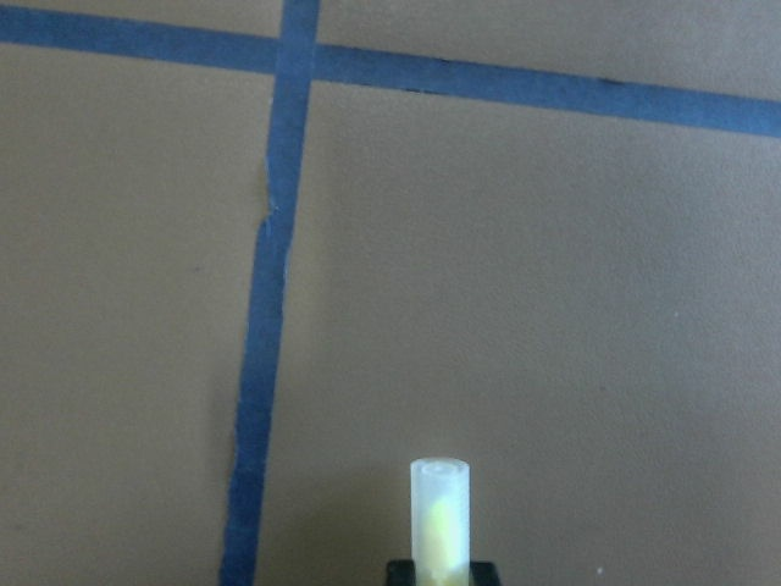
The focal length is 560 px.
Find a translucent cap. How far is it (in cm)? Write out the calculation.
Location: (441, 479)
Edges: (411, 521), (469, 521)
Apparent size = 469 − 411 = 58 px
True size ≈ 1.4 cm
Distance = focal length × true size / apparent size = 560 × 1.4 / 58 = 13.5 cm
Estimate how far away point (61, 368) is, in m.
0.16
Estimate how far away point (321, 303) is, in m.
0.16
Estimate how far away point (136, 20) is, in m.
0.16
